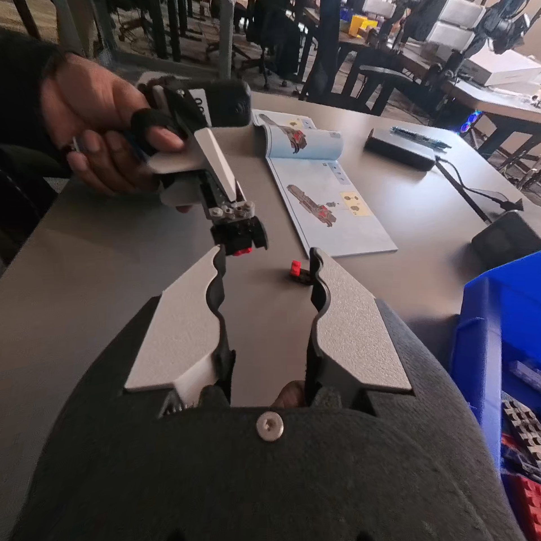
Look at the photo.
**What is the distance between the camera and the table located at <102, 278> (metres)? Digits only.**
0.191

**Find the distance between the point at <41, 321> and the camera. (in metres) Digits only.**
0.164

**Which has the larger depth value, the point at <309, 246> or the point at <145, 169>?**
point at <309, 246>

